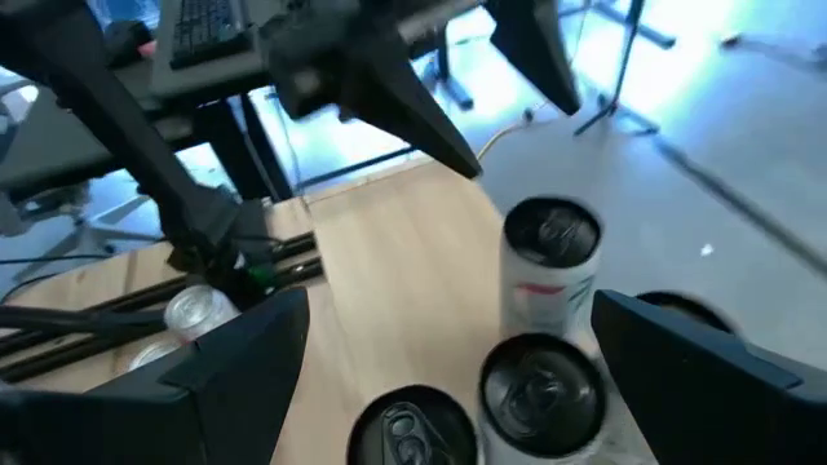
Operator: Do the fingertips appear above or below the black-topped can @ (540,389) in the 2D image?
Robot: above
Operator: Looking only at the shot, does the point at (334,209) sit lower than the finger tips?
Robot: no
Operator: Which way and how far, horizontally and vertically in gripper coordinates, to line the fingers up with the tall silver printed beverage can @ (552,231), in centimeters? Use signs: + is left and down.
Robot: [-6.2, 2.6]
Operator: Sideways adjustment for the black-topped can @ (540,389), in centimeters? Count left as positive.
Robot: -4.0
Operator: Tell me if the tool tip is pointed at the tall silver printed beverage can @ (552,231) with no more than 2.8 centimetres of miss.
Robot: no
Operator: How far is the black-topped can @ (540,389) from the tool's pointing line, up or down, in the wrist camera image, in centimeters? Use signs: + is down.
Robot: 7.0
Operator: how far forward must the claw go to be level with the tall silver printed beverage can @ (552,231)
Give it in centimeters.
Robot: 12.2
